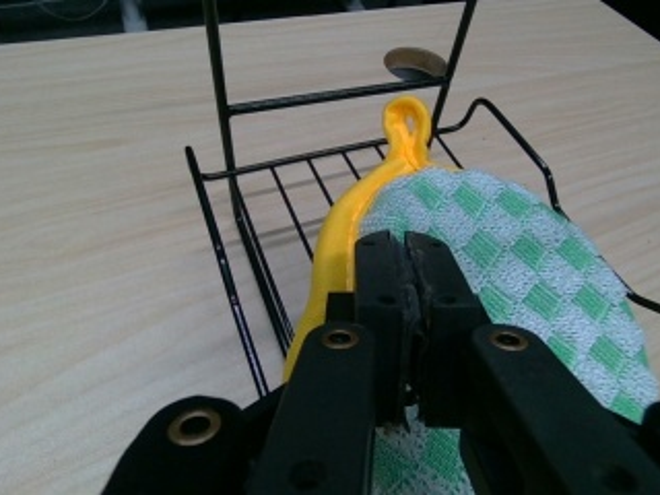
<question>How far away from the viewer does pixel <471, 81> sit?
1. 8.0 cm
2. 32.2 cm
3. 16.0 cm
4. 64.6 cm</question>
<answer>2.</answer>
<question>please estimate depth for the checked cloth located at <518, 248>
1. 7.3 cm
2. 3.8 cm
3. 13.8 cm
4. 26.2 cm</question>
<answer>3.</answer>
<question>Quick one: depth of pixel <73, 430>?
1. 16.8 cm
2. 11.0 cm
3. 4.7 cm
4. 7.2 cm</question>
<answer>1.</answer>
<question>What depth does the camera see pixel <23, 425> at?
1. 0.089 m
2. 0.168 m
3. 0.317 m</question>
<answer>2.</answer>
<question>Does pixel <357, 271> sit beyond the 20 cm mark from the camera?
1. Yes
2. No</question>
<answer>2.</answer>
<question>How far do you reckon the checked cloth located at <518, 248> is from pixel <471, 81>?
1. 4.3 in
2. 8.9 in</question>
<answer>2.</answer>
